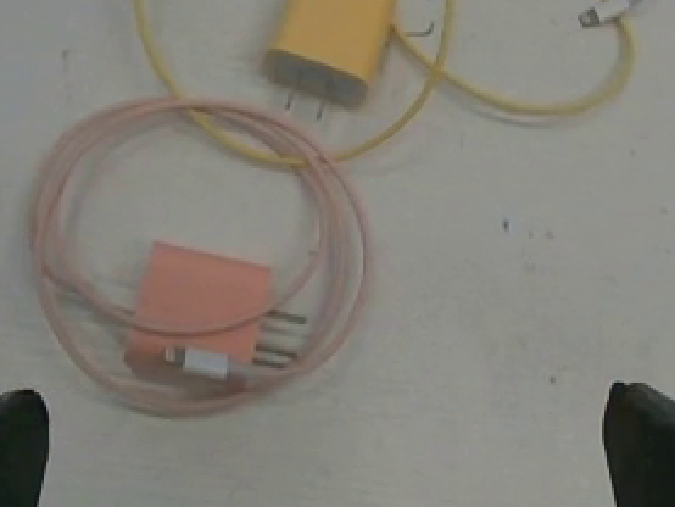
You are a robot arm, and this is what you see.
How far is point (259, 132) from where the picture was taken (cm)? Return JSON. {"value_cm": 37.0}
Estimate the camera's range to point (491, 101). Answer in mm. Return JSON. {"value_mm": 387}
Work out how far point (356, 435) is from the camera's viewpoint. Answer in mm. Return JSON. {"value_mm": 337}
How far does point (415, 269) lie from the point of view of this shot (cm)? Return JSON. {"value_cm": 36.1}
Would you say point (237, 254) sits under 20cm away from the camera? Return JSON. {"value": false}
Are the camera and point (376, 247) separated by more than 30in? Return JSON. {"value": false}
